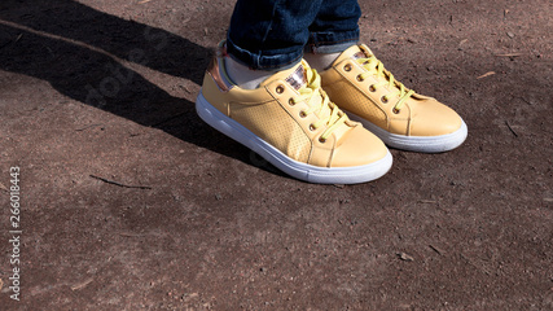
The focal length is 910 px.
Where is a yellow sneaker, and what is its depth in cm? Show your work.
Pixel: (294, 126)
Edges: (203, 84), (387, 170)
Size in pixels = sqrt((387 - 203)**2 + (170 - 84)**2) = 203 px
Physical size ~ 25.1 cm
Distance = focal length * physical size / size in pixels = 910 * 25.1 / 203 = 112.5 cm
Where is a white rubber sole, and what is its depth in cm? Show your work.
Pixel: (284, 160)
Edges: (196, 110), (372, 180)
Size in pixels = sqrt((372 - 196)**2 + (180 - 110)**2) = 189 px
Physical size ~ 23.5 cm
Distance = focal length * physical size / size in pixels = 910 * 23.5 / 189 = 113.1 cm
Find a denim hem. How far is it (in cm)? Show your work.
Pixel: (264, 60)
Edges: (227, 52), (298, 61)
Size in pixels = sqrt((298 - 227)**2 + (61 - 52)**2) = 72 px
Physical size ~ 8.6 cm
Distance = focal length * physical size / size in pixels = 910 * 8.6 / 72 = 108.7 cm
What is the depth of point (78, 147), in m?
1.177
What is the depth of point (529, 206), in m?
1.094
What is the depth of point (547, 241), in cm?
104.5
